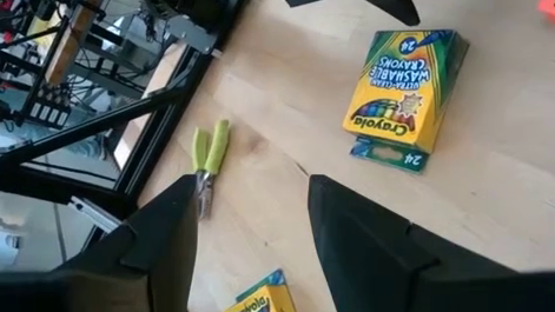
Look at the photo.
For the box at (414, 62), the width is 0.074 m.
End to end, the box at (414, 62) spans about 0.117 m.
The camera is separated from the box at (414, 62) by 0.319 m.
